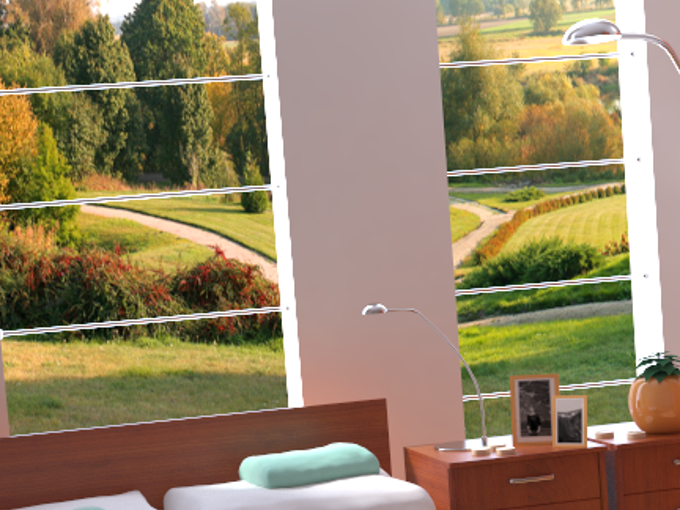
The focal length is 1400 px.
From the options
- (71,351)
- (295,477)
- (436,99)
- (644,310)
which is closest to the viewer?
(295,477)

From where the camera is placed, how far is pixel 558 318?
253 inches

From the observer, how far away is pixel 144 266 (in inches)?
245

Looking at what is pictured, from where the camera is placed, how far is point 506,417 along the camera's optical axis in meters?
6.43

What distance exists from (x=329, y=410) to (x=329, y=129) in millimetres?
868

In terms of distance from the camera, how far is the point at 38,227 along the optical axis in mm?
6083

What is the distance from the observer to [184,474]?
12.8 feet

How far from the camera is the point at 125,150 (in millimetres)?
6207

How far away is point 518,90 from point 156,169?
1.65 meters

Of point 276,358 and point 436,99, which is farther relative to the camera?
point 276,358

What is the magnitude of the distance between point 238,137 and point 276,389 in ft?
3.77

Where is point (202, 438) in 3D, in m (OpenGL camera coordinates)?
(-0.39, -0.52, -3.91)

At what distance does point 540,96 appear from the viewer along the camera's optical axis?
21.1 ft

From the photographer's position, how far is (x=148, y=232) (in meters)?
6.23

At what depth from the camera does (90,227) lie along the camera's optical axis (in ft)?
20.2

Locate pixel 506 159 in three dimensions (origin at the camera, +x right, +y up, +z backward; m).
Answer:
(0.74, 0.42, -6.42)

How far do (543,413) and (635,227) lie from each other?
1087 millimetres

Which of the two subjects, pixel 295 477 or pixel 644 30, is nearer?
pixel 295 477

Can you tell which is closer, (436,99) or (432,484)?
(432,484)

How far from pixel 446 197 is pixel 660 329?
837 millimetres

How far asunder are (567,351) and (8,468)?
330 cm

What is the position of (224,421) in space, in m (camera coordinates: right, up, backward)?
(-0.33, -0.47, -3.93)

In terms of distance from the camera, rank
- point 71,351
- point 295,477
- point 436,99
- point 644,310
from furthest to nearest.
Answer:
point 71,351, point 644,310, point 436,99, point 295,477
